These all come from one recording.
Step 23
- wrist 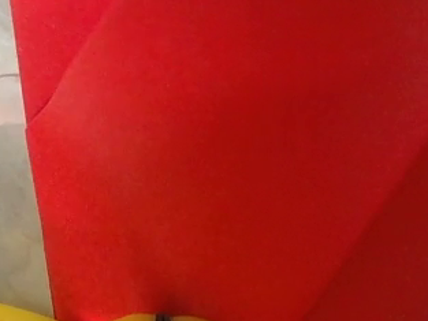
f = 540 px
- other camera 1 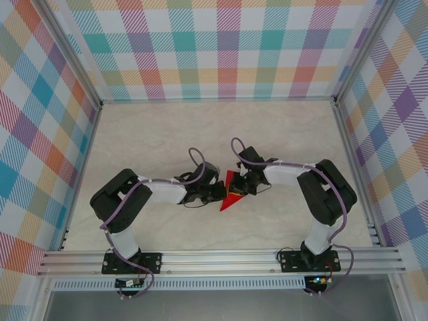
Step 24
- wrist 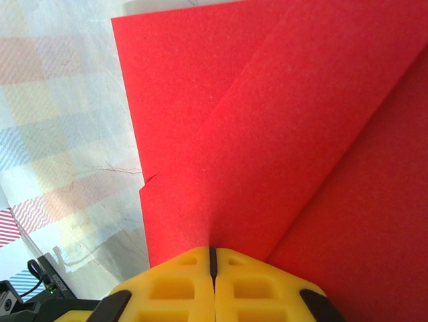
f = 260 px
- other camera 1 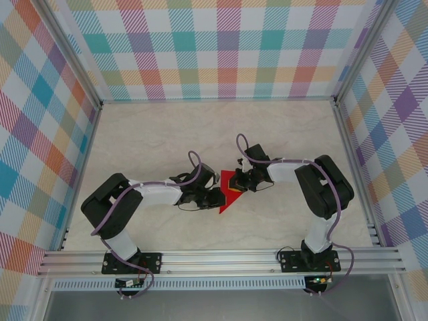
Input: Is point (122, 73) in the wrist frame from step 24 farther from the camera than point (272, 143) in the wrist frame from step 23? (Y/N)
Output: Y
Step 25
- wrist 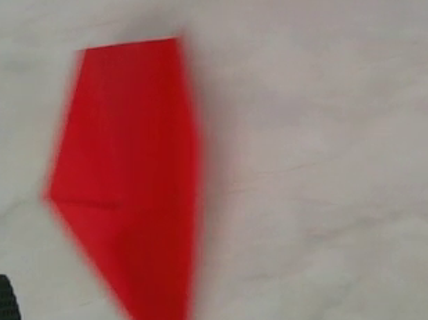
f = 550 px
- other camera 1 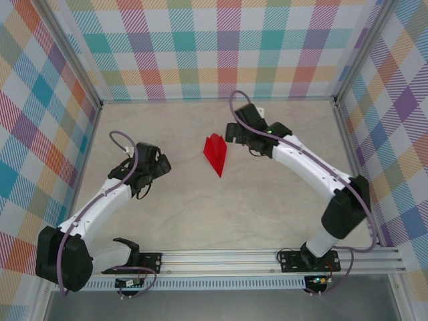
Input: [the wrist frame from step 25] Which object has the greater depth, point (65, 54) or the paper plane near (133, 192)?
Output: point (65, 54)
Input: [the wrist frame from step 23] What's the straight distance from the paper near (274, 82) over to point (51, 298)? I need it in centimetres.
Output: 7.1
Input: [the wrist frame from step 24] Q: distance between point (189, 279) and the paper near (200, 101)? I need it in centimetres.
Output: 4.8
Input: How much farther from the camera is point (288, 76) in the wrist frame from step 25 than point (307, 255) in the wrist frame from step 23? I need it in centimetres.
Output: 24.9
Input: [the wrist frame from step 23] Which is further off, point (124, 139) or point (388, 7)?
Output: point (124, 139)
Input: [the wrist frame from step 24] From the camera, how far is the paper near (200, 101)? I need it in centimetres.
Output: 7.2
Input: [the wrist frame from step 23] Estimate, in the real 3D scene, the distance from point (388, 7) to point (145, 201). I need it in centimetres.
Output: 4.4
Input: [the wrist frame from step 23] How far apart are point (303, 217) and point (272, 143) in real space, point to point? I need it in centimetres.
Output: 1.0
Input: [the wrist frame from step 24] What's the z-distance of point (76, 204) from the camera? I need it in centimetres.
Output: 19.5
